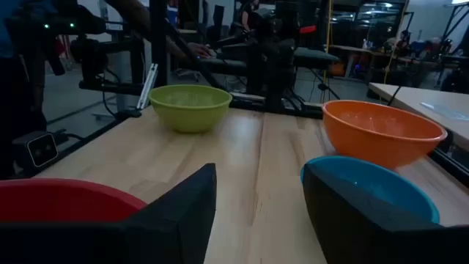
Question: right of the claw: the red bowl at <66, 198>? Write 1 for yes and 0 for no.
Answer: 0

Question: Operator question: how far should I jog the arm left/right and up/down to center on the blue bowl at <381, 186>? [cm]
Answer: The offset is 19.2 centimetres to the right and 13.1 centimetres down.

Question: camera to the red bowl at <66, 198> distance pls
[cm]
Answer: The camera is 20.1 centimetres from the red bowl at <66, 198>.

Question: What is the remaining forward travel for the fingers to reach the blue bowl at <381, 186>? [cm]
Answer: 19.0 centimetres.

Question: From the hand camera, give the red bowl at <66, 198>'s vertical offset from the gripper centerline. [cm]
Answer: Target offset 6.6 centimetres down.

